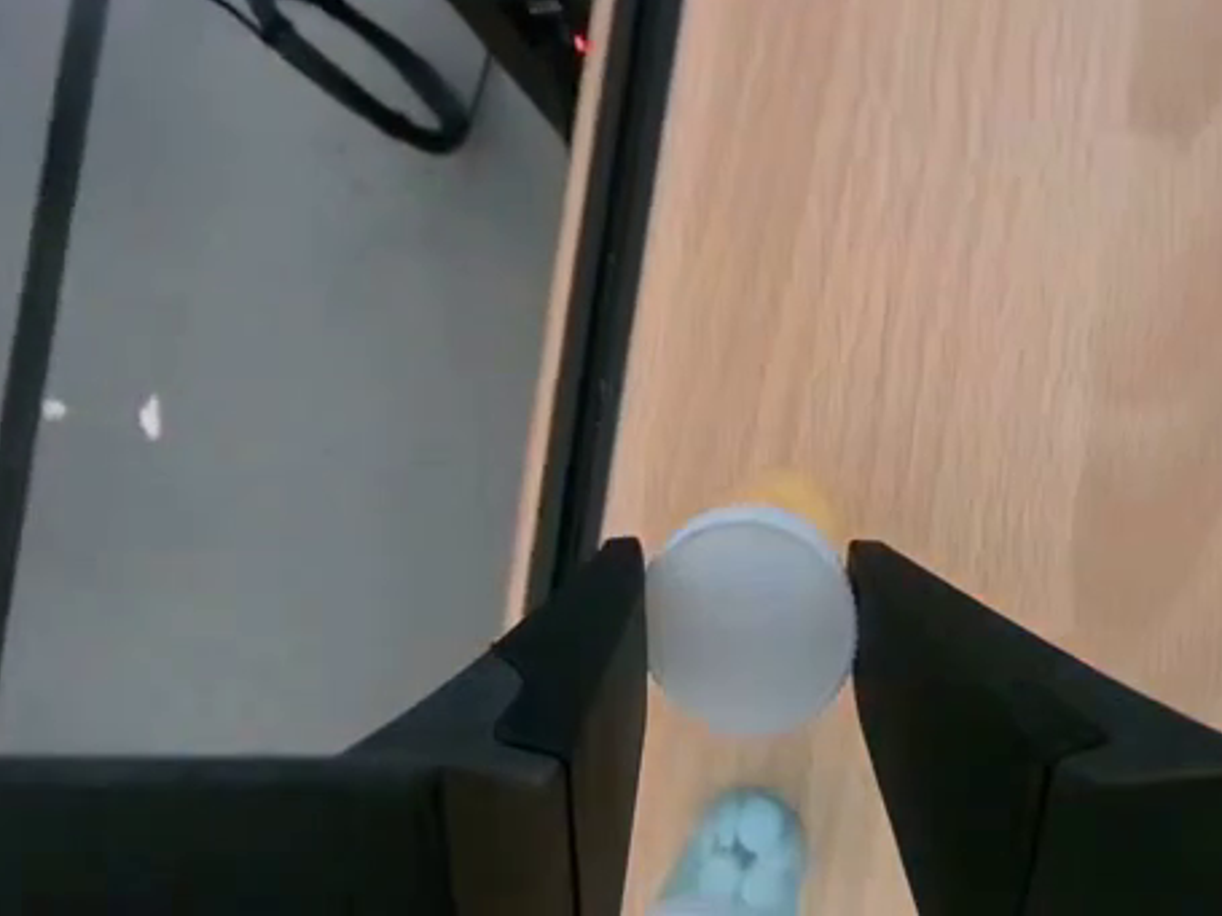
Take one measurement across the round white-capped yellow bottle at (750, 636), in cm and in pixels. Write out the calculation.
Real size ≈ 2.6 cm
Edges: (750, 506), (750, 734)
Size in the image = 734 − 506 = 228 px
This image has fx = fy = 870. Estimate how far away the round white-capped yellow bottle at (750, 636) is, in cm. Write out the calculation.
Depth = focal length × real size / size in the image = 870 × 2.6 / 228 = 9.9 cm
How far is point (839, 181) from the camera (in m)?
0.176
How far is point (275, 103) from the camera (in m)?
1.211
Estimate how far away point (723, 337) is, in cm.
17.8
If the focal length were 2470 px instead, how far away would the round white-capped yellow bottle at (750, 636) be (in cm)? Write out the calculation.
Depth = focal length × real size / size in the image = 2470 × 2.6 / 228 = 28.2 cm
